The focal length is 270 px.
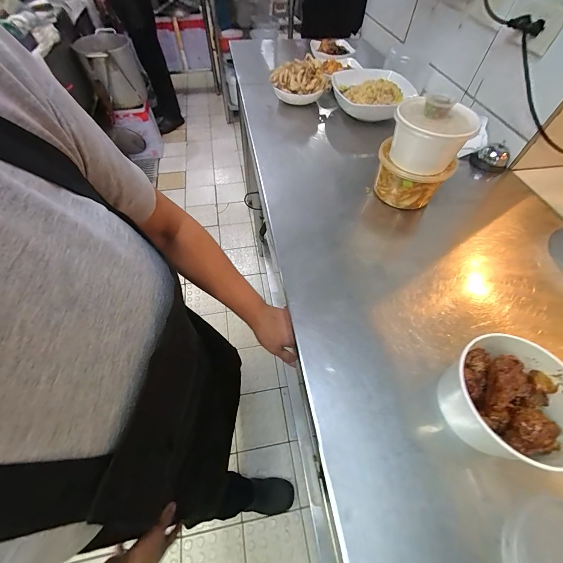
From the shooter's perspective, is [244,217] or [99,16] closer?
[244,217]

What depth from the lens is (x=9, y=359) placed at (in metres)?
0.131

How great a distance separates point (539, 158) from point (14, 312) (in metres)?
0.994

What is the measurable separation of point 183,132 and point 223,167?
2.170 ft

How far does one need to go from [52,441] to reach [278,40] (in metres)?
2.204

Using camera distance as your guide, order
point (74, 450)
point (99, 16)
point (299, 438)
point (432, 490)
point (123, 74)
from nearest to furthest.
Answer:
point (74, 450), point (432, 490), point (299, 438), point (123, 74), point (99, 16)

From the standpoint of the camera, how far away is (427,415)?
1.143ft

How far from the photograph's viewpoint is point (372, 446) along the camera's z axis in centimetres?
33.3

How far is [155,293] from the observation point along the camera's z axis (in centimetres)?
20.3

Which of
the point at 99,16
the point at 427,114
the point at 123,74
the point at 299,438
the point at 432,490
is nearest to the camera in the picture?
the point at 432,490

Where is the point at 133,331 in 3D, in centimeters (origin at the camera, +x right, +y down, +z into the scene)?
(-10.2, 3.4, 18.5)

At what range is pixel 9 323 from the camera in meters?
0.132

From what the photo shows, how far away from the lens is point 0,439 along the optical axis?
0.124 metres

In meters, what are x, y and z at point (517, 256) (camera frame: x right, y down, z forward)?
(0.451, -0.048, 0.512)

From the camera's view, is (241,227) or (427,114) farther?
(241,227)

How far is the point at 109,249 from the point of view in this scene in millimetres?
179

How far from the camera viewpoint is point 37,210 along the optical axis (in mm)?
149

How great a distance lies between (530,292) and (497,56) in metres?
0.669

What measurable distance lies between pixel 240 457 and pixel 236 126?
232.7cm

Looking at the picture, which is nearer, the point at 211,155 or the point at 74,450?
the point at 74,450

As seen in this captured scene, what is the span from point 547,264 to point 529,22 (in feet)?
1.713

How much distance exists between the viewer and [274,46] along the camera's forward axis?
5.550 feet

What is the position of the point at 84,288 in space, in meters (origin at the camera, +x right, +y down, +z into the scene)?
(-0.119, 0.004, 0.163)
